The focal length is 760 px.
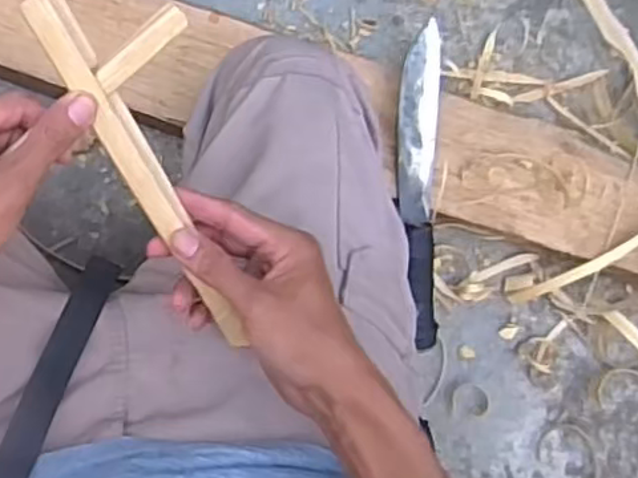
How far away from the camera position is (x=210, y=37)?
0.705 metres

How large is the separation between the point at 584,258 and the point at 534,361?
0.400ft

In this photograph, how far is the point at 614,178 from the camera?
0.814 metres

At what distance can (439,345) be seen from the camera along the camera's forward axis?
814mm

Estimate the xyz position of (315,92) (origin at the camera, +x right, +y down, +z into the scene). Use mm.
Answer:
(-6, -115, 598)

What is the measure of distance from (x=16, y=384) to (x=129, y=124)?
0.582ft

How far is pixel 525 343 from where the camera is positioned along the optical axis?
847 mm

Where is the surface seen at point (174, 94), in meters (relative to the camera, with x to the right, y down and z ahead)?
(-0.138, -0.136, 0.697)

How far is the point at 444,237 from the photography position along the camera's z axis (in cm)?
81.8

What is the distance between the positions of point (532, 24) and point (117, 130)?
0.583m

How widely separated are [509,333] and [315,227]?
1.240 feet

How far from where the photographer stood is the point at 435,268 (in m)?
0.813

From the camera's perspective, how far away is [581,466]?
33.93 inches

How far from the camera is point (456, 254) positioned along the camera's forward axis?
0.820 m

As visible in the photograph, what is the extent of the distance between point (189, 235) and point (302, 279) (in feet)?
0.232

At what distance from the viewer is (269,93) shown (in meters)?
0.585

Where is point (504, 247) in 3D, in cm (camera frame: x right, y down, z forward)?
(18.5, 0.8, 84.1)
